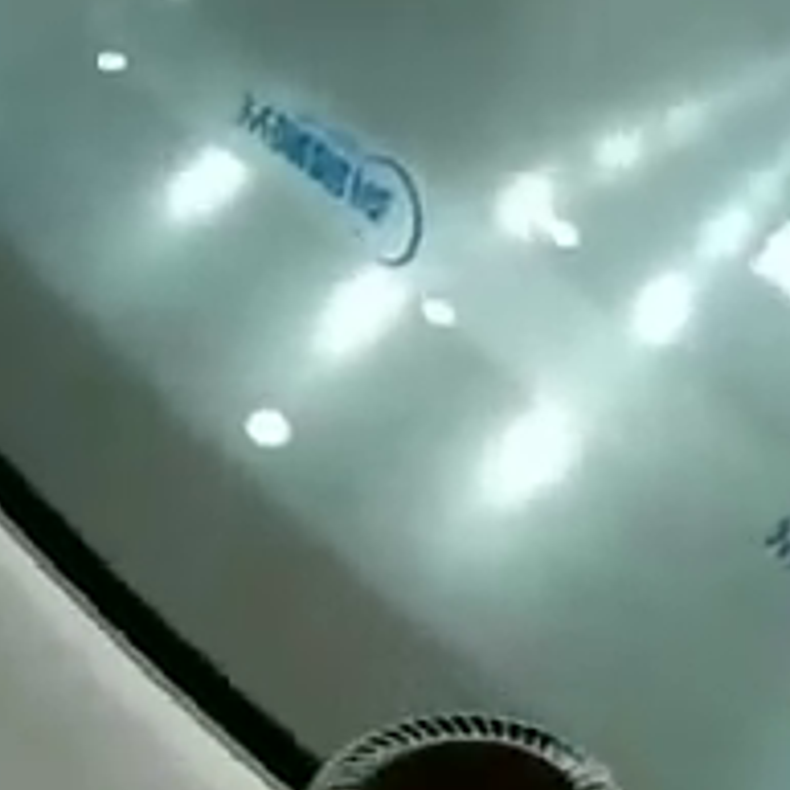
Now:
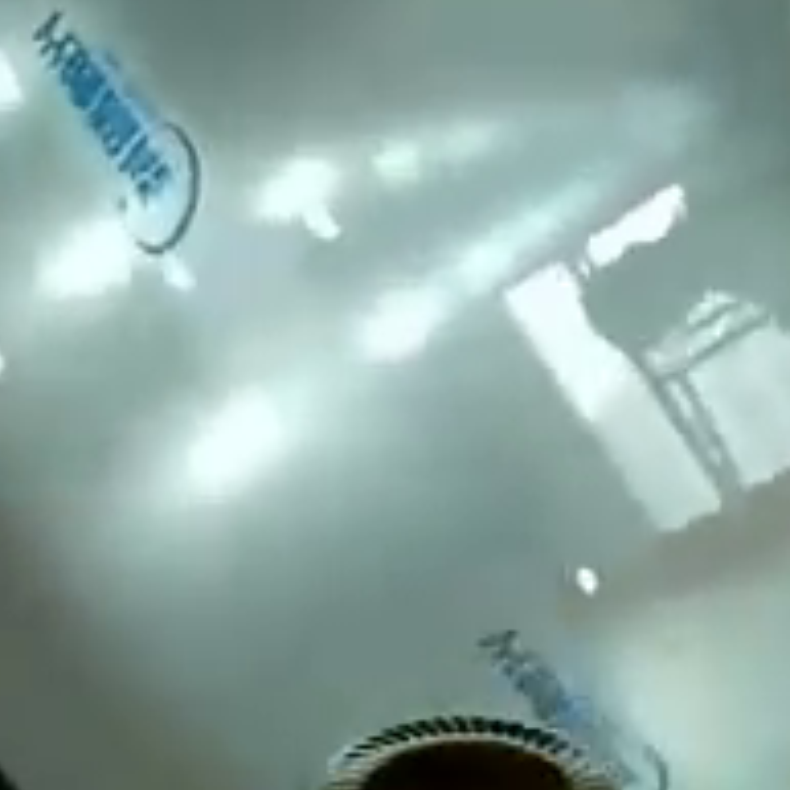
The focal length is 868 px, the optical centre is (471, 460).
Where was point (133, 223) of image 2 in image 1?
[372, 246]
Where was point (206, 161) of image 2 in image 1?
[421, 180]
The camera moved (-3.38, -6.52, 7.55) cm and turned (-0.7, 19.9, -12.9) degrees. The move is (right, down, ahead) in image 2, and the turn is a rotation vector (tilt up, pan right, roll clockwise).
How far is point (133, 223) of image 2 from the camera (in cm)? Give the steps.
Same point in image 1: (372, 246)
Lens distortion: too large to triangulate
Depth ~ 67.5 cm
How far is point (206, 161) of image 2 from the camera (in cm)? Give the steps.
Same point in image 1: (421, 180)
Lens distortion: too large to triangulate
Depth ~ 63.4 cm
